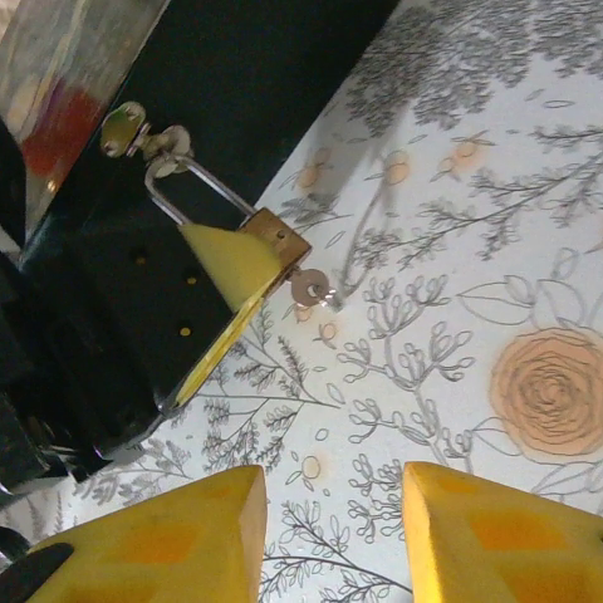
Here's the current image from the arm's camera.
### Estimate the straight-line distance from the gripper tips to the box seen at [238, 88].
roughly 6.7in

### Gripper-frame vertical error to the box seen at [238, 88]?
2.6in up

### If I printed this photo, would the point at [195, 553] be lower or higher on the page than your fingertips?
lower

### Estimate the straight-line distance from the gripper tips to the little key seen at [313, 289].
roughly 4.5in

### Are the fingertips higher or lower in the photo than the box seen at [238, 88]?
lower

